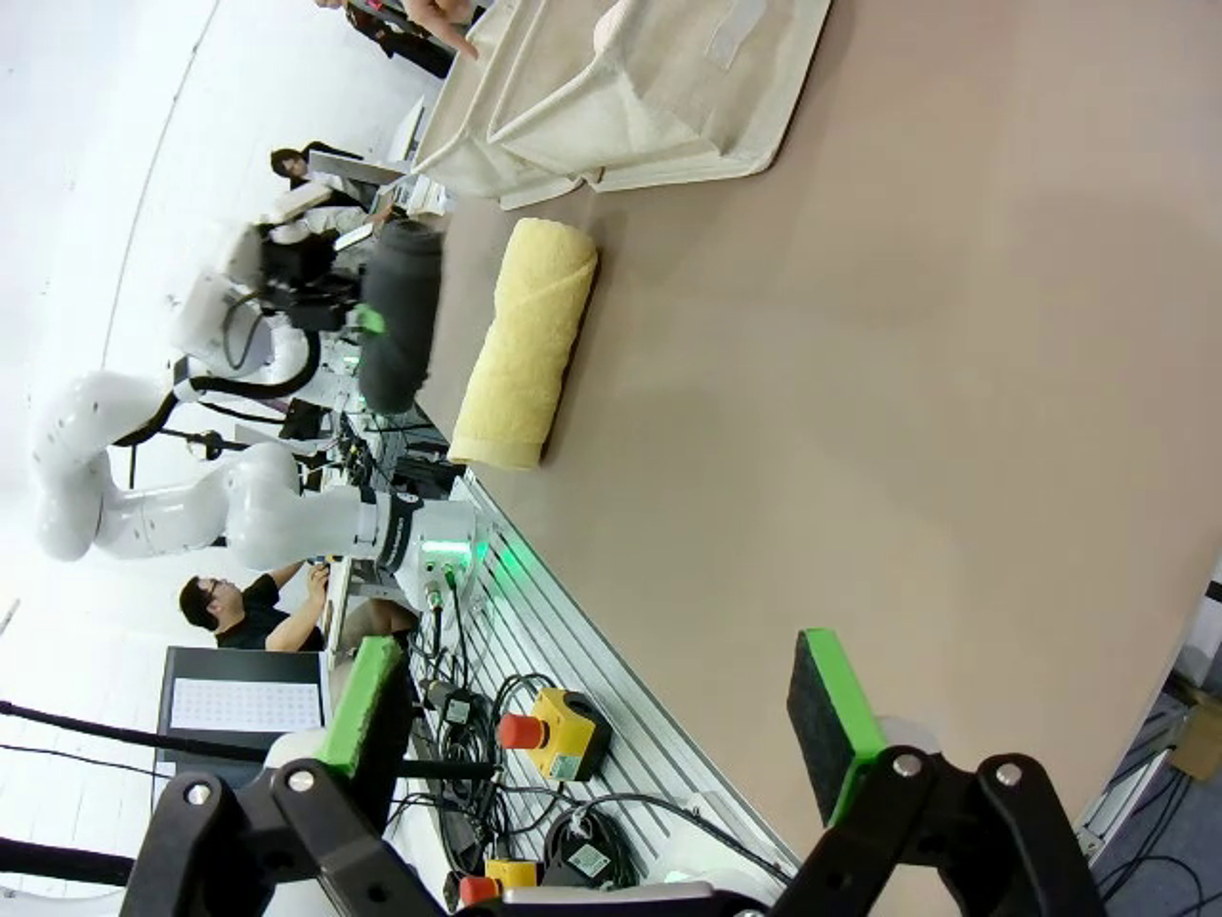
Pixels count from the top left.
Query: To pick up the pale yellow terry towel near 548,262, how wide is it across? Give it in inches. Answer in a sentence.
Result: For the pale yellow terry towel near 548,262, the width is 2.8 inches.
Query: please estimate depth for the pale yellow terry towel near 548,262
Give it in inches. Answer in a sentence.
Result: The z-distance from the camera to the pale yellow terry towel near 548,262 is 21.7 inches.
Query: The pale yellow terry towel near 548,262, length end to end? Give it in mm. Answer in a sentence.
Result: Lengthwise, the pale yellow terry towel near 548,262 comes in at around 208 millimeters.
